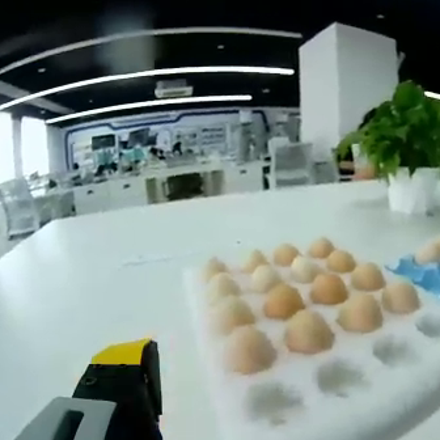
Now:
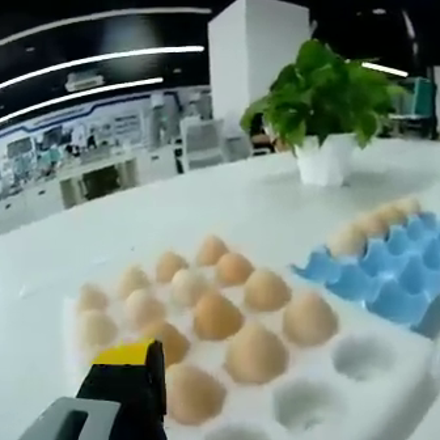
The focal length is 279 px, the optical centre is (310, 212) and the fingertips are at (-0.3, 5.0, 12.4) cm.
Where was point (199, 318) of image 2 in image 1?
[315, 290]
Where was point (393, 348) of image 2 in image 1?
out of view
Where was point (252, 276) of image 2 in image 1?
[357, 268]
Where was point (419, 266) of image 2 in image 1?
out of view
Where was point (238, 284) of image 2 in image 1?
[346, 272]
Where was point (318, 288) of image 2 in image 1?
[408, 281]
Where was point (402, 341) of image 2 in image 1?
out of view
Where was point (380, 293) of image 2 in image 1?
out of view
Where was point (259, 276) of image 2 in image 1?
[363, 268]
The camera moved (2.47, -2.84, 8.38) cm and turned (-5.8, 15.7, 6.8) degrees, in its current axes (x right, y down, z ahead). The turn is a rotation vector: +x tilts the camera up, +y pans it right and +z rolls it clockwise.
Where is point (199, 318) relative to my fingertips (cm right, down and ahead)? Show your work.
In image 1: (315, 290)
Lens distortion: too large to triangulate
Depth by eye ≈ 19.0 cm
Right of the camera ≈ -8.5 cm
Down from the camera ≈ 8.2 cm
Offset = (right, down, depth) − fingertips = (-8.5, 8.2, 19.0) − (-0.3, 5.0, 12.4) = (-8.2, 3.2, 6.6) cm
Would the fingertips close on that exact spot? no
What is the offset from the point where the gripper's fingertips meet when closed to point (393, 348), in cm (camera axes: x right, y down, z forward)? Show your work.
In image 1: out of view, so can't triangulate
Depth by eye ≈ 16.7 cm
Right of the camera ≈ 5.6 cm
Down from the camera ≈ 9.3 cm
Offset = (right, down, depth) − fingertips = (5.6, 9.3, 16.7) − (-0.3, 5.0, 12.4) = (5.9, 4.3, 4.3) cm
Would the fingertips close on that exact spot? no
